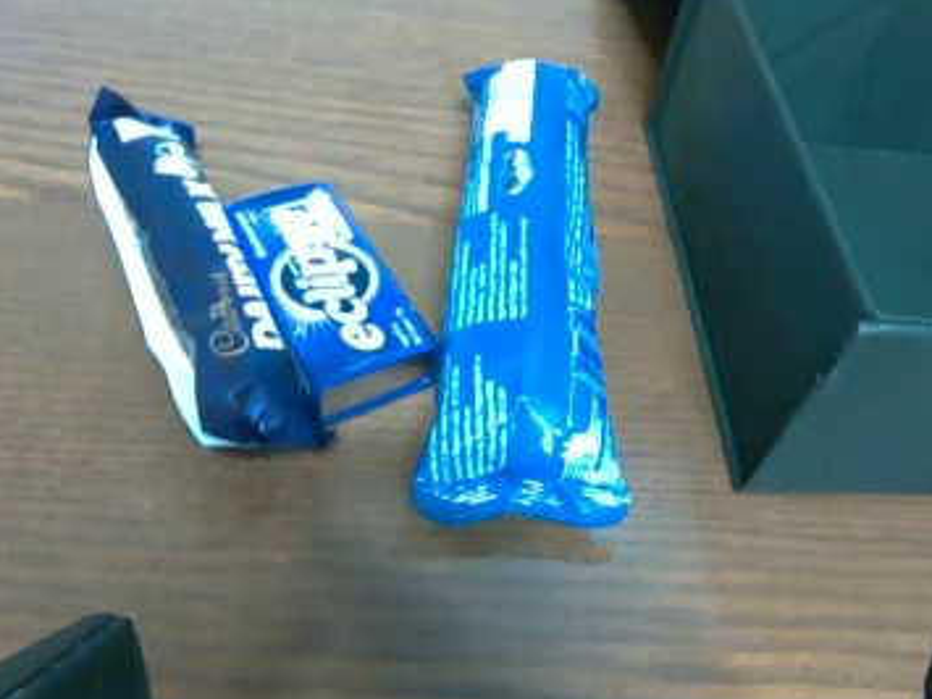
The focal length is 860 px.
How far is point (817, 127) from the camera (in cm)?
36.9
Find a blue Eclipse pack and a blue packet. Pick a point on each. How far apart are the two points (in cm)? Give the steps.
Blue Eclipse pack: at (360, 340), depth ≈ 24.2 cm
Blue packet: at (518, 453), depth ≈ 22.1 cm
Gap in the image plane ≈ 5.4 cm
Depth gap = 24.2 - 22.1 = 2.1 cm
Total distance = √(gap in the image plane² + depth gap²) = √(5.4² + 2.1²) = 5.8 cm
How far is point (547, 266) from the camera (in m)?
0.246
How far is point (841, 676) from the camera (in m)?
0.228
